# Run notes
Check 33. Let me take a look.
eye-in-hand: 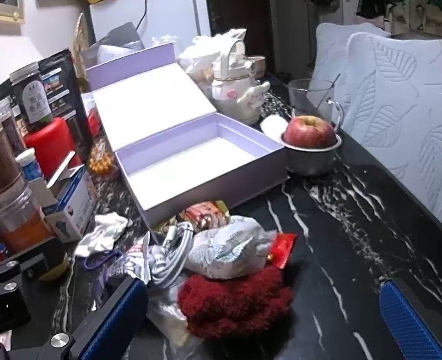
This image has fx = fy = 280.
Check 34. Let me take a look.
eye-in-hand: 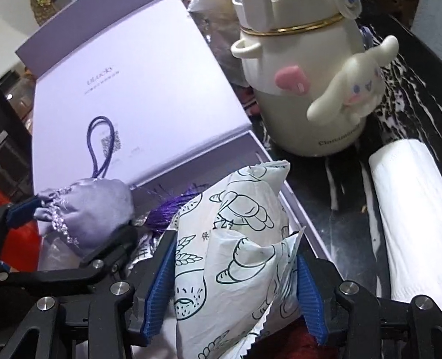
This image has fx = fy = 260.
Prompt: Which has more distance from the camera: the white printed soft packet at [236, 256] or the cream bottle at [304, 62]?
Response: The cream bottle

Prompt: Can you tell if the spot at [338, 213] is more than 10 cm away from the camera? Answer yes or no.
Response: Yes

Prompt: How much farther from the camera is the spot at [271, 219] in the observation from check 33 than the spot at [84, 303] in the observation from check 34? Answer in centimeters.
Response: 28.7 cm

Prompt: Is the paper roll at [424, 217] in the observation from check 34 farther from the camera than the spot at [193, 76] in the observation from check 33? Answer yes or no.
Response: No

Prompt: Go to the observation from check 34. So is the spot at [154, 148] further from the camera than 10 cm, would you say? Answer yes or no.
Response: Yes

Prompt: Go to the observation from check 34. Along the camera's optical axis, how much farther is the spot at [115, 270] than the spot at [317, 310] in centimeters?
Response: 7.2 cm

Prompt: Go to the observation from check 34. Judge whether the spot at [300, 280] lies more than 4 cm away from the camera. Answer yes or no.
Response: Yes

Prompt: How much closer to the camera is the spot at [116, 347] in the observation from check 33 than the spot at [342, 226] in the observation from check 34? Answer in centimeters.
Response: 9.2 cm

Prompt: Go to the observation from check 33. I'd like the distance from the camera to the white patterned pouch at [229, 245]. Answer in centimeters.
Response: 21.7 cm

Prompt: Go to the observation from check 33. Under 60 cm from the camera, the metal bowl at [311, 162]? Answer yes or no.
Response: Yes

